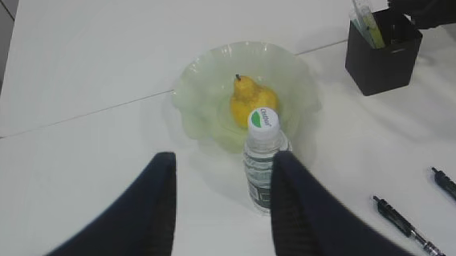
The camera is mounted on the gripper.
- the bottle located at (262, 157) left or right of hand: right
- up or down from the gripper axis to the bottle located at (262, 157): down
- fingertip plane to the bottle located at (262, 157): 262 mm
